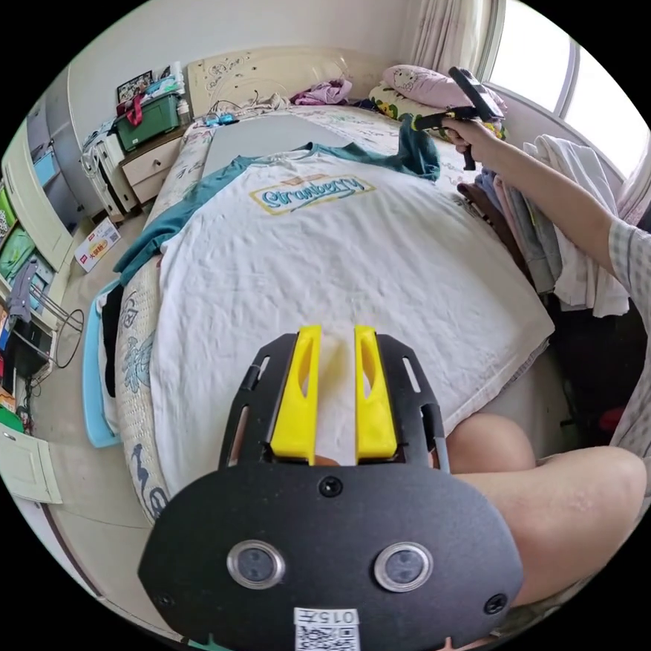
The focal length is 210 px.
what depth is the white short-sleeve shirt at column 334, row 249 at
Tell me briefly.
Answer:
That's 250mm.
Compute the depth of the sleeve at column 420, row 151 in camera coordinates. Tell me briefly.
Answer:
Looks like 360mm.
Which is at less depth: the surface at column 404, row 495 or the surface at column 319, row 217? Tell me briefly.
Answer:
The surface at column 404, row 495 is in front.
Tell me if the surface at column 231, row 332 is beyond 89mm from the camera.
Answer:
Yes.
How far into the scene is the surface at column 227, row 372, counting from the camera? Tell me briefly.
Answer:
Estimated at 179mm.
